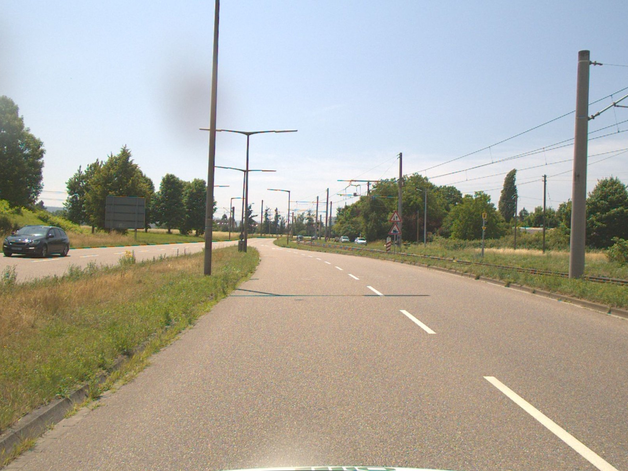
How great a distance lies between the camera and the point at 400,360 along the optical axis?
7611 millimetres

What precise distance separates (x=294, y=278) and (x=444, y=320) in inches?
429

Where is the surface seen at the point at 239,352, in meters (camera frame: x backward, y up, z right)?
(-8.06, -1.42, -0.95)

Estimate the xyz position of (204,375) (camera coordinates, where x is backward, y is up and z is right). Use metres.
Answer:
(-6.81, -1.43, -1.18)

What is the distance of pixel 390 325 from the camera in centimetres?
1041

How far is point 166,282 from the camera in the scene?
15978 mm

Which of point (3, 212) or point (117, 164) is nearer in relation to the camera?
point (3, 212)

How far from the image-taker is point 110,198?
65.2 m

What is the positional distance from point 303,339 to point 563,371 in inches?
141

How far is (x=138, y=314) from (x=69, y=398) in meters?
4.34

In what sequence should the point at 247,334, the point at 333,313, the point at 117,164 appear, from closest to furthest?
the point at 247,334, the point at 333,313, the point at 117,164

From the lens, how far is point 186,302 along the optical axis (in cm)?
1172

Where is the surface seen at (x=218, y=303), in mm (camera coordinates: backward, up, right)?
(-13785, -1407, -2077)

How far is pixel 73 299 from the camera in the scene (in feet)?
35.8

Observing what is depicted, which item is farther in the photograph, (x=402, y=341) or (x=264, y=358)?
(x=402, y=341)

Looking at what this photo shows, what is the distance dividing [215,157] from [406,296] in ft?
25.5

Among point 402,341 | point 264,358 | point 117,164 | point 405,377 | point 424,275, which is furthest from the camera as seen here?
point 117,164

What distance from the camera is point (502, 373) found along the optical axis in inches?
275

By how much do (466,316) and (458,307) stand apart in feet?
3.43

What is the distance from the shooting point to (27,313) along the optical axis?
8890 mm

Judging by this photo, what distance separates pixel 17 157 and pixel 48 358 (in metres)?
51.9

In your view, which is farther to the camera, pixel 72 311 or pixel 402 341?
pixel 72 311

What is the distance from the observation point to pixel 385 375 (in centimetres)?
679
